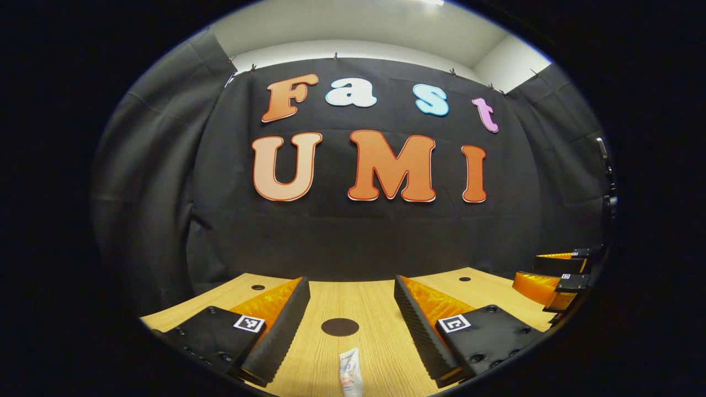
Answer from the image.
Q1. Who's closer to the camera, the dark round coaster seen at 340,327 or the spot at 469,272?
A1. The dark round coaster seen at 340,327.

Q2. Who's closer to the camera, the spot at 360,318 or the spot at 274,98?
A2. The spot at 360,318.

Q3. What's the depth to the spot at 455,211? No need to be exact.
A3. Approximately 671 mm.

